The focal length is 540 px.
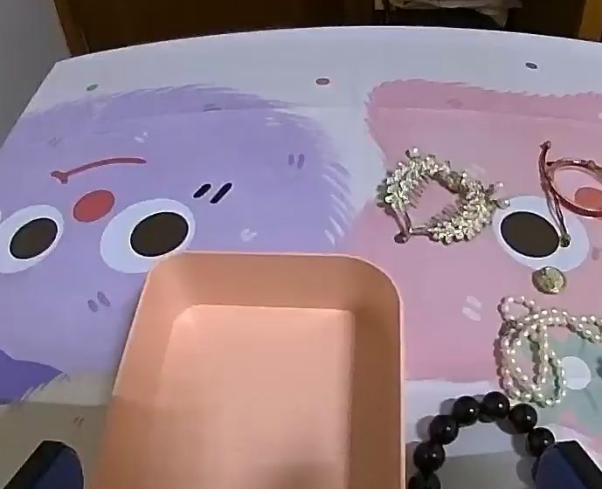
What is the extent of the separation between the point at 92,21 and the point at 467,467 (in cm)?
164.2

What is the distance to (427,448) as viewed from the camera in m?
0.234

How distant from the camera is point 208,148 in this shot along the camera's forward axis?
1.367 ft

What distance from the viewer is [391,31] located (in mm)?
540

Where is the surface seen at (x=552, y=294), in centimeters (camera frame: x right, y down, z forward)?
(15.4, 2.8, 30.3)

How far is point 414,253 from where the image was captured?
1.086ft

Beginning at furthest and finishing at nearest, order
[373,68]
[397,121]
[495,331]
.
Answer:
[373,68] → [397,121] → [495,331]

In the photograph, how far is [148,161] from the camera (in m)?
0.412

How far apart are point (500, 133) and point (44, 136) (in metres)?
0.400

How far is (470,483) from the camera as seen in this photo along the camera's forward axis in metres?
0.231

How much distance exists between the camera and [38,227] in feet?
1.221

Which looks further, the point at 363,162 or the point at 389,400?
the point at 363,162

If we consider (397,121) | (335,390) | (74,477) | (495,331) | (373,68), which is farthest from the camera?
(373,68)

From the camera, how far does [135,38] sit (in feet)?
5.048

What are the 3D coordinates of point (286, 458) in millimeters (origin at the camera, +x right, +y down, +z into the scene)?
(-7, 102, 244)

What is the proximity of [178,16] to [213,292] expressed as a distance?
4.685 ft

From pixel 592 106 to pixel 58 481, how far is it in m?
0.511

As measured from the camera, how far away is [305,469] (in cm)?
24.0

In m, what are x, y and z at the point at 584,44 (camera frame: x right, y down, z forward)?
(0.324, -0.238, 0.531)

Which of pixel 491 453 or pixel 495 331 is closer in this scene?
pixel 491 453

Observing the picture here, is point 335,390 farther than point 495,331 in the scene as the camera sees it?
No

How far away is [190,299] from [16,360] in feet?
0.391

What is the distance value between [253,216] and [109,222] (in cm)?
10.5
